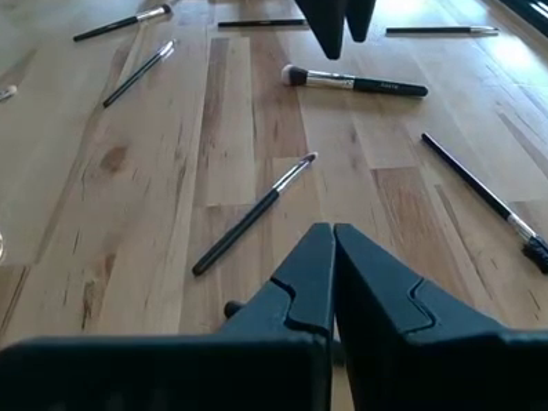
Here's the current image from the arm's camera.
Measured at the fingertips, my distance to the makeup brush near 297,77 is 34.5 centimeters.
